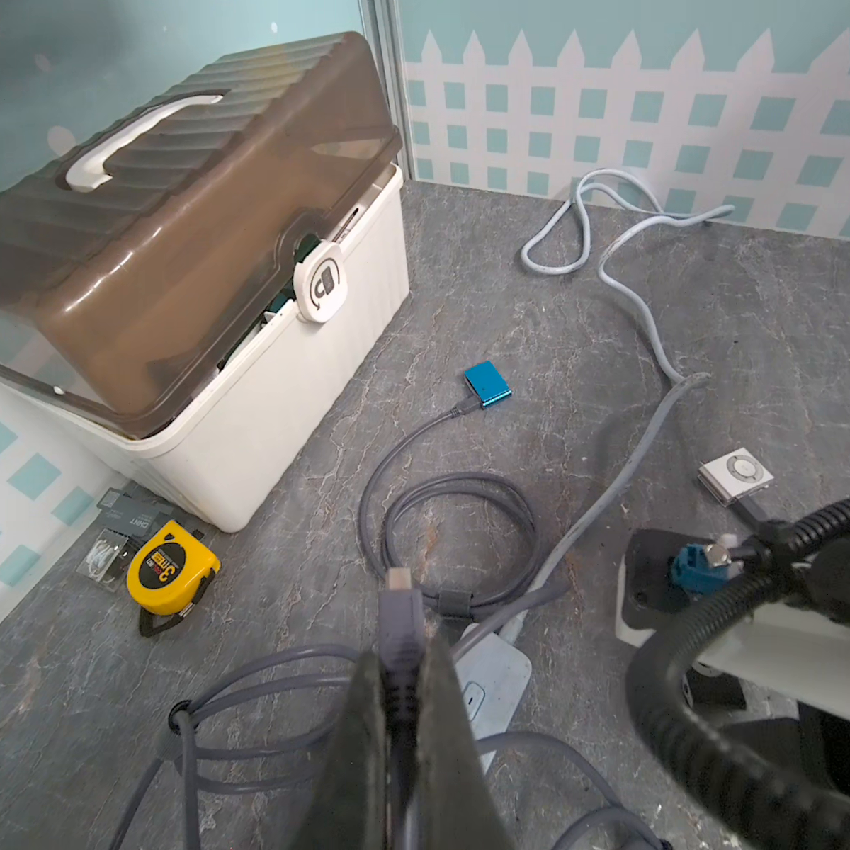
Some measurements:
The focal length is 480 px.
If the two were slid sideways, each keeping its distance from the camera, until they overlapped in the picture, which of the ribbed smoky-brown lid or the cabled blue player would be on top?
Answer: the ribbed smoky-brown lid
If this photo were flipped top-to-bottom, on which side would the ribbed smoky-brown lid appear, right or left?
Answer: left
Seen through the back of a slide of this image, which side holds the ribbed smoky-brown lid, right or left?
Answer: right
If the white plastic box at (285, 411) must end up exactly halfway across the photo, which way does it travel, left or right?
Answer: right
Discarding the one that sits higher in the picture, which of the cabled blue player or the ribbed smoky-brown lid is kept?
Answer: the cabled blue player
